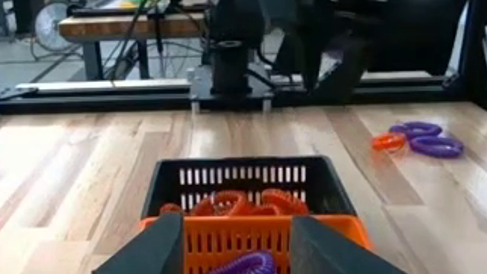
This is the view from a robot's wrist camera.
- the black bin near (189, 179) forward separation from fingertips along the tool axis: 33.2cm.
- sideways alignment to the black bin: Left 2.3cm.
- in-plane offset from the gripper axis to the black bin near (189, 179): Left 2.3cm and down 12.5cm.
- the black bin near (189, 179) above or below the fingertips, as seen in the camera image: Above.
